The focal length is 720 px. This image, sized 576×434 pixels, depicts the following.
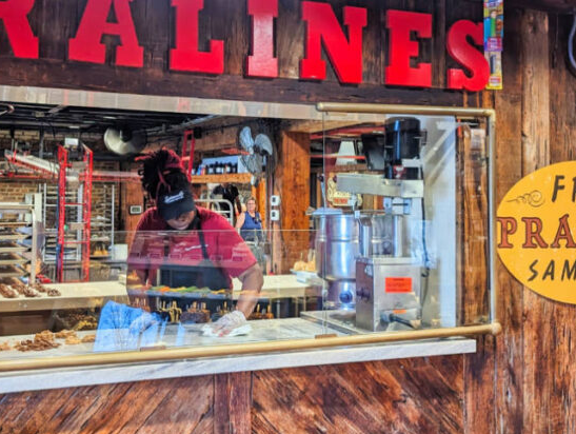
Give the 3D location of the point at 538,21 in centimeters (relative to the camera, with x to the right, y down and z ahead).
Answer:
(129, -101, 372)

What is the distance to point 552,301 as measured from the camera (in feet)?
12.4

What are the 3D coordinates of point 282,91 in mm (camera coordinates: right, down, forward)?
(-25, -559, 3146)

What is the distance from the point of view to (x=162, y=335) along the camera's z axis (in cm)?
299

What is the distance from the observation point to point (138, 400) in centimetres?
293

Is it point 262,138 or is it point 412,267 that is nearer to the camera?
point 412,267

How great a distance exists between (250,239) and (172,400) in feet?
2.91

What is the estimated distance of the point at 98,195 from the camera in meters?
14.1

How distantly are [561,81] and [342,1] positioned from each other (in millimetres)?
1310

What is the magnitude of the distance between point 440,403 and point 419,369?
210 mm

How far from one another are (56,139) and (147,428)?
1045 cm

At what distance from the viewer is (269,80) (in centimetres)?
312

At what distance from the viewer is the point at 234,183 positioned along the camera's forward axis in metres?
9.22

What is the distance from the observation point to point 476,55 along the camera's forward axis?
3.53m

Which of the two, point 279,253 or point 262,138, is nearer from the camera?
point 279,253

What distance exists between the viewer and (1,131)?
38.3 ft

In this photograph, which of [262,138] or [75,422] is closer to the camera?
[75,422]

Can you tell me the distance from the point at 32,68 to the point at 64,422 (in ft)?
4.50

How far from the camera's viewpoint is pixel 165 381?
2974 mm

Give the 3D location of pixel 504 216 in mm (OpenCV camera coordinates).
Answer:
(1066, -9, 3620)

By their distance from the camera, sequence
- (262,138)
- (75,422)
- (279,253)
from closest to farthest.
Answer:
(75,422) < (279,253) < (262,138)

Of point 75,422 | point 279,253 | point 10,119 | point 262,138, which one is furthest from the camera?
point 10,119

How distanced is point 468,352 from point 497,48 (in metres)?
1.47
